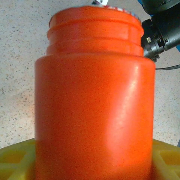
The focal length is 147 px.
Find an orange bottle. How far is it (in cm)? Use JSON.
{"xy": [95, 101], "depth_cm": 4.6}
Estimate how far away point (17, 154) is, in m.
0.065
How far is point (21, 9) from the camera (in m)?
0.312
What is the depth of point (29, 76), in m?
0.267
